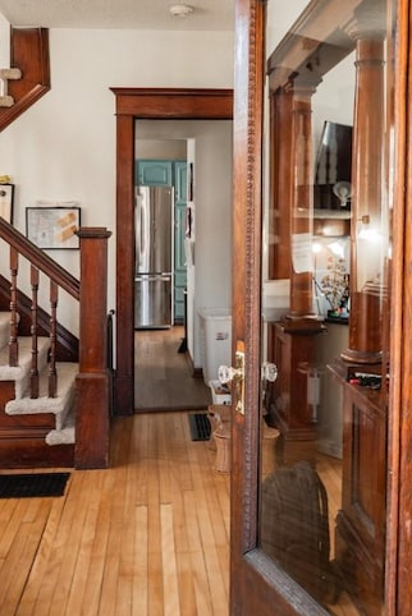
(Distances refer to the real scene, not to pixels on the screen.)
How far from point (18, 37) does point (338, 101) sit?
361 centimetres

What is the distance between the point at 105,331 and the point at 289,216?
6.87 ft

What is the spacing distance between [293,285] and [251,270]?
0.88ft

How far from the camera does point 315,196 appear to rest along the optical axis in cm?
210

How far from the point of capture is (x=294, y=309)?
2.10 metres

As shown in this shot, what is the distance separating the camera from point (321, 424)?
82.0 inches

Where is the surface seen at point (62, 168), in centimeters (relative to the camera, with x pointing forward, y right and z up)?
(497, -109, 107)

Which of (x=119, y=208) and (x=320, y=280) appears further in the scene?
(x=119, y=208)

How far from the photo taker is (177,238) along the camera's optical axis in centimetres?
964

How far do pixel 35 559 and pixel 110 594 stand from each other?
45 centimetres

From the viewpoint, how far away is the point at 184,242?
9248 mm

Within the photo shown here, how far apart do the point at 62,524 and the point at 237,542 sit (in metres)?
1.45

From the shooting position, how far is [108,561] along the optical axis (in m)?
2.86

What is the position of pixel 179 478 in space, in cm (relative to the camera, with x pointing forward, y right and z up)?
(377, -14, -94)

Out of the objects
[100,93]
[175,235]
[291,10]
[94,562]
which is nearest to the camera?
[291,10]

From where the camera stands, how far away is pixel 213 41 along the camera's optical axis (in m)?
4.85

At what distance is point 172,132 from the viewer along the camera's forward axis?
6840 millimetres

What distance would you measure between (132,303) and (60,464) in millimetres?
1416

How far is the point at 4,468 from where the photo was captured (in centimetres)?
391

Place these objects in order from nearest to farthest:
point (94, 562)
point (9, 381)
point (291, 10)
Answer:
1. point (291, 10)
2. point (94, 562)
3. point (9, 381)

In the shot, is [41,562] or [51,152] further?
[51,152]

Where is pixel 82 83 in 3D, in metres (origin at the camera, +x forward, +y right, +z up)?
(4.88, -0.93, 1.70)

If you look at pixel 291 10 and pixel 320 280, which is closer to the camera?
pixel 291 10
